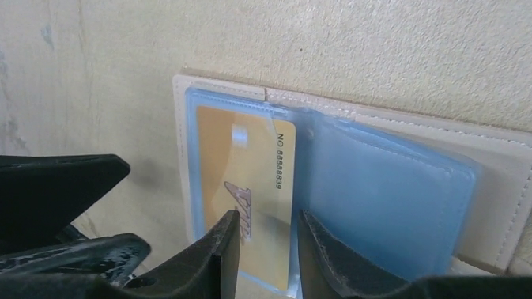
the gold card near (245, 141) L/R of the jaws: left
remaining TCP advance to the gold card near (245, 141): 0.027 metres
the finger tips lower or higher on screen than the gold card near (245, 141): lower
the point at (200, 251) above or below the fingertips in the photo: below
